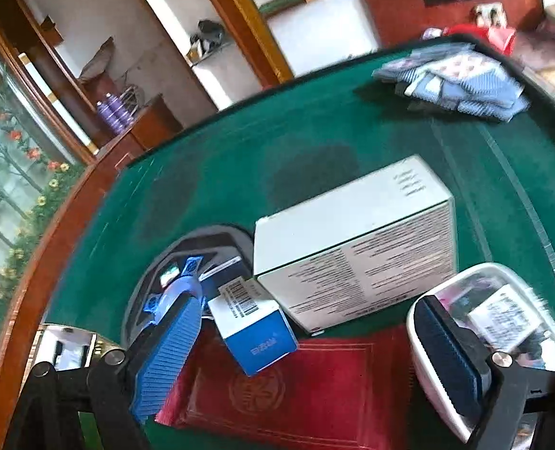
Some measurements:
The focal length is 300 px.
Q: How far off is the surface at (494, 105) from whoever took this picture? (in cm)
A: Depth: 22.0cm.
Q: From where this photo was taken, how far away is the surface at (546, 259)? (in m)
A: The surface at (546, 259) sits about 0.129m away.
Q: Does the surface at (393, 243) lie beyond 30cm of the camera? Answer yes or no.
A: No.
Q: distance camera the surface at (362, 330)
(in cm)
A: Somewhere near 16.7cm.
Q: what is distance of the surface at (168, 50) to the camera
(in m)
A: I'd say 1.345m.
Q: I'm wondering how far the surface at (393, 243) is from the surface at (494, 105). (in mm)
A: About 226mm.
